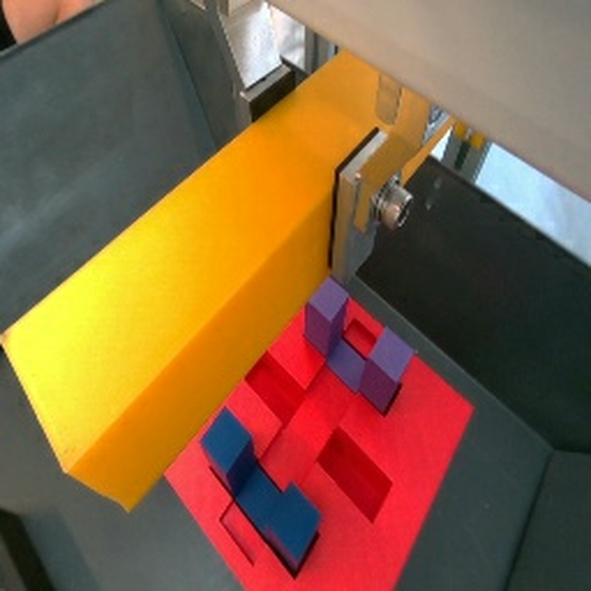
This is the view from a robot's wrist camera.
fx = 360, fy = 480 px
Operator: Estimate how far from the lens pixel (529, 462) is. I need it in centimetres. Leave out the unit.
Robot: 38.4
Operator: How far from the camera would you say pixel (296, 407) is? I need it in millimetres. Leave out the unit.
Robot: 393
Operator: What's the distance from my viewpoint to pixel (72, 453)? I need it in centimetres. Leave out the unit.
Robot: 7.5
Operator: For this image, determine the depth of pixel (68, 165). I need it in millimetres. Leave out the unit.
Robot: 463
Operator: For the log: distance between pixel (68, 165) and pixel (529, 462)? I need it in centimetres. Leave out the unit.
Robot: 61.0
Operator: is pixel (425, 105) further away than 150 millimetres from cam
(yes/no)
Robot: No.
